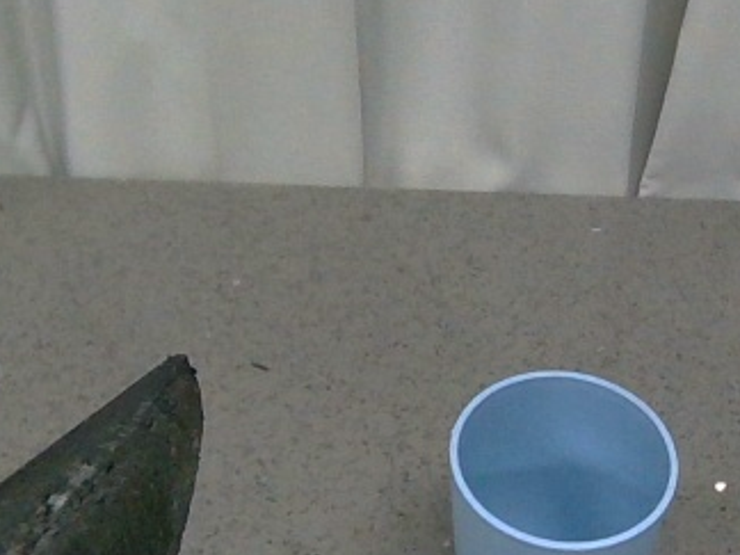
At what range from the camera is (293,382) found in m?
0.50

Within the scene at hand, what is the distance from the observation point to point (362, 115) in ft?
2.07

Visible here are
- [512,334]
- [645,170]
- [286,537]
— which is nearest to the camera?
[286,537]

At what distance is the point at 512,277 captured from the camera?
570 mm

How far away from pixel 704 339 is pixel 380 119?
0.27 m

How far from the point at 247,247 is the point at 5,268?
146mm

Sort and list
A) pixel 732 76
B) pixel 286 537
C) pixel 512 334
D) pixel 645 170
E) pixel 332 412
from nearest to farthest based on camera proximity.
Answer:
pixel 286 537 → pixel 332 412 → pixel 512 334 → pixel 732 76 → pixel 645 170

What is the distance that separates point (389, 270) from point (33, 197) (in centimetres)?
25.8

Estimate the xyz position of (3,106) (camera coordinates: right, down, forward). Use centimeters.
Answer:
(-25.3, -12.0, 66.4)

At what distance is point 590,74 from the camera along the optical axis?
583 mm

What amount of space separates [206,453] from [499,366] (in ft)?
0.53

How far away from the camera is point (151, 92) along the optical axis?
2.070 feet

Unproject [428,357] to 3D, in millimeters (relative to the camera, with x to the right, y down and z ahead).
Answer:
(34, 44, 515)

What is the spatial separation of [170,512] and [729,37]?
0.55m

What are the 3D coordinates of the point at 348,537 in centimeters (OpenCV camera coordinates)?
(-0.8, 11.7, 42.2)

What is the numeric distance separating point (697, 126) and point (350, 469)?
0.34 m

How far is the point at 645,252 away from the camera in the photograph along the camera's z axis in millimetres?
590

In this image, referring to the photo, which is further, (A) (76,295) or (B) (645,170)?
(B) (645,170)

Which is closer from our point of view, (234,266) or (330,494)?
(330,494)

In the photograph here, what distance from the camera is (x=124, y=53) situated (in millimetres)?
615

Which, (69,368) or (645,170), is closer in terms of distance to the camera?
(69,368)

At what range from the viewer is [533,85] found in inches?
23.37

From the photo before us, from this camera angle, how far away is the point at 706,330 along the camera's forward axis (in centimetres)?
52.7
